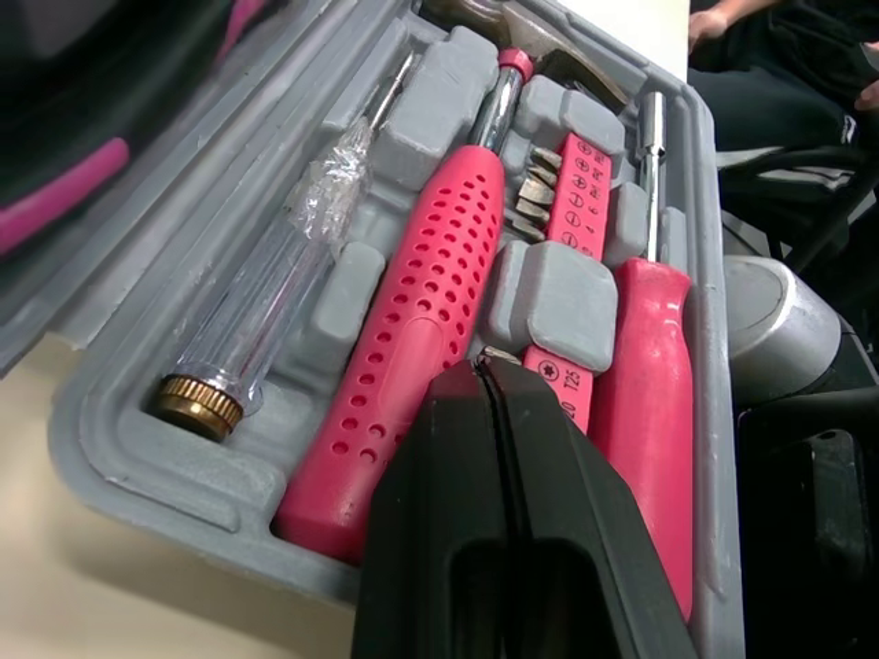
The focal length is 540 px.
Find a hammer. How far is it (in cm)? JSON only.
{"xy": [517, 26], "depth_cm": 17.3}
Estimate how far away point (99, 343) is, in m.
0.082
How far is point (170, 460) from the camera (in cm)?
7.9
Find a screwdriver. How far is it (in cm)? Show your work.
Location: (416, 332)
Endpoints: (380, 284), (473, 326)
Span in pixels = sqrt((473 - 380)^2 + (326 - 284)^2) = 102 px
Actual span ≈ 2.0 cm
Distance = focal length * actual span / span in pixels = 540 * 2.0 / 102 = 10.6 cm
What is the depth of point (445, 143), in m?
0.129
